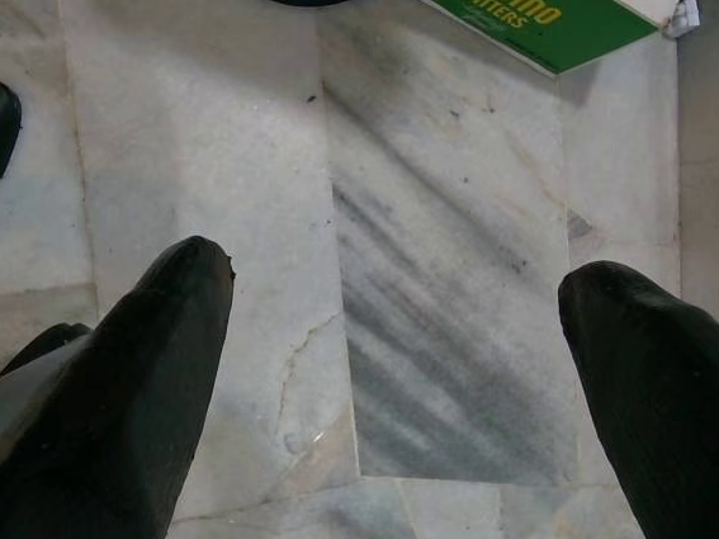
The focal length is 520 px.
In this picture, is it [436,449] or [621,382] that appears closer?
[621,382]

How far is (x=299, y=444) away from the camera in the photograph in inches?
25.59

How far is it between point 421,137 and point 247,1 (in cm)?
26.3

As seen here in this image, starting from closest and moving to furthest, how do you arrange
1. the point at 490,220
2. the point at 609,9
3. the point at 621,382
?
the point at 621,382 → the point at 609,9 → the point at 490,220

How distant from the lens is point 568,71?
67.5 cm

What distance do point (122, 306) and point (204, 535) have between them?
2.202 ft

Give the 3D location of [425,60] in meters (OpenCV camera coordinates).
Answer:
(0.083, -0.263, 0.635)

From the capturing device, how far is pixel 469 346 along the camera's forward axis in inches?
27.07

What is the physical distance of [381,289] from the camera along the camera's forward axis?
0.654 m

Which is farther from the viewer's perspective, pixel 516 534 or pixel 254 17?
pixel 516 534

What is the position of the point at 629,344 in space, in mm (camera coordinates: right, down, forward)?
(41, 11, 79)

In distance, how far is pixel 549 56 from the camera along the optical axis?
0.623 metres

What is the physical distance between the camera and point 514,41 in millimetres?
618

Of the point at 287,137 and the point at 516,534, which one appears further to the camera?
the point at 516,534

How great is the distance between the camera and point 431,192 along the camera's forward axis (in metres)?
0.656

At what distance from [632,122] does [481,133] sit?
0.728 ft

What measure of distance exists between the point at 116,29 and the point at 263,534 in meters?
0.632

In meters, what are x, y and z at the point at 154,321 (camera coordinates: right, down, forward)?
(-0.028, 0.007, 0.070)

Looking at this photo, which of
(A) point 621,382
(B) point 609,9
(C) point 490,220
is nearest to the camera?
(A) point 621,382

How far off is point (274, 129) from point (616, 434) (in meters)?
0.577

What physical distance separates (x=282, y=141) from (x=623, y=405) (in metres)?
0.575

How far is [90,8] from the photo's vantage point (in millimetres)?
553

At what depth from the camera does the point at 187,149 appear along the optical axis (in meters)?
0.588
